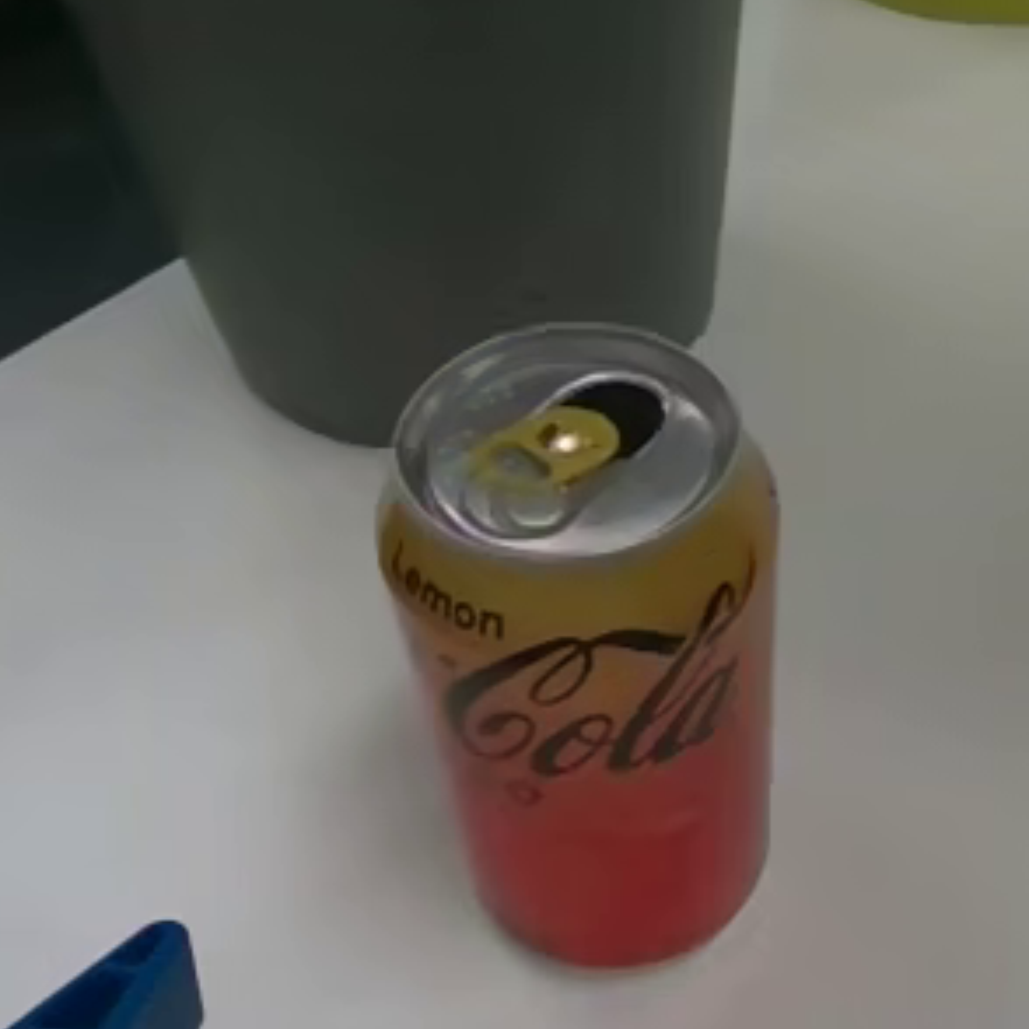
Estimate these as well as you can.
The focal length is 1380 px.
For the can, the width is 6 cm.
